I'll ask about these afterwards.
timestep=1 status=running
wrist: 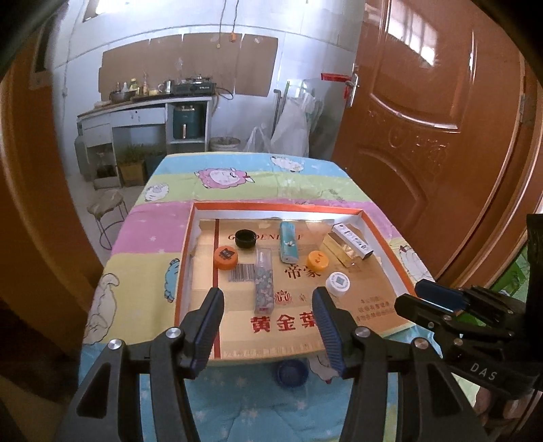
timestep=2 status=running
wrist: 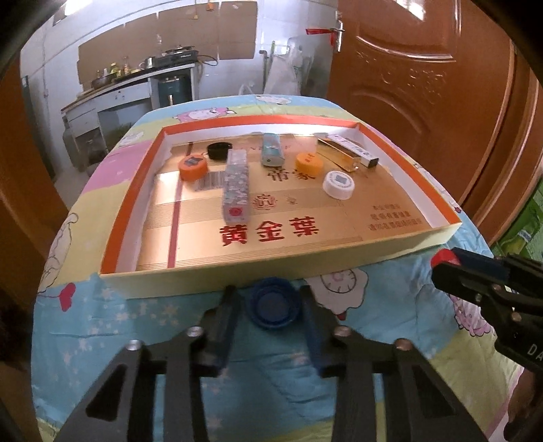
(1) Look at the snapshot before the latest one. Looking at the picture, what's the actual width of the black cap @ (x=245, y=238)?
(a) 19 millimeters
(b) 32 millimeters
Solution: b
